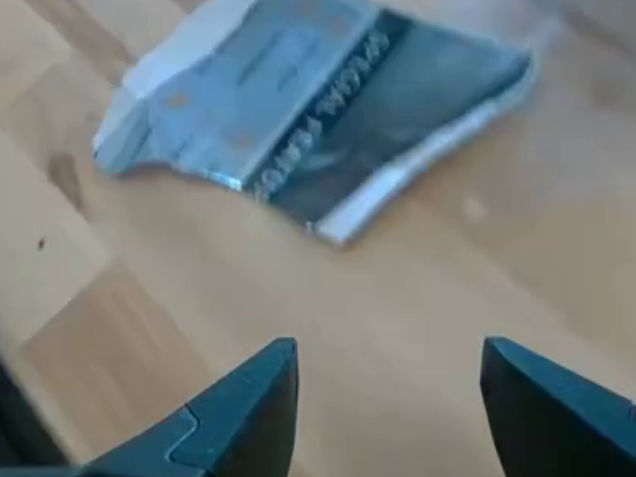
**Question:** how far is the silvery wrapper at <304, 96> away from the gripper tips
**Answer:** 5.0 in away.

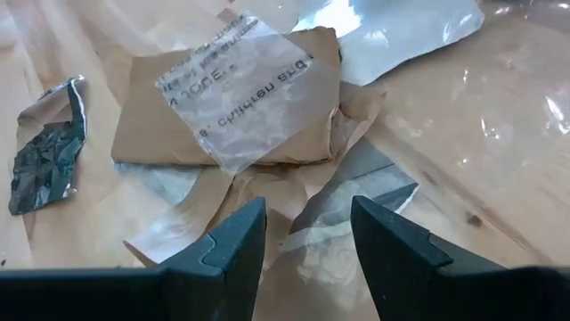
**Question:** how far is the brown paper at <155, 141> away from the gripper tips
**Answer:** 3.7 in away.

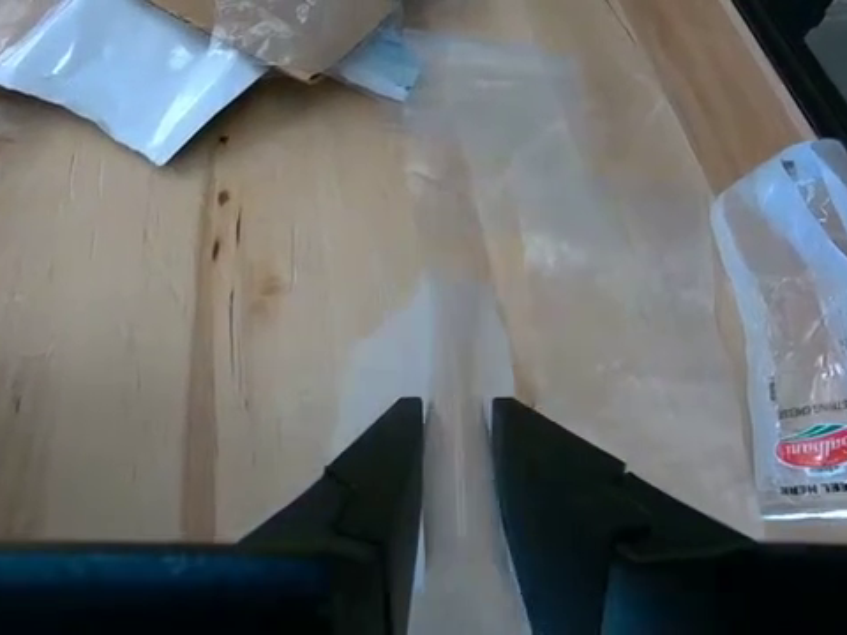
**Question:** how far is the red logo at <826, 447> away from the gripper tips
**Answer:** 4.3 in away.

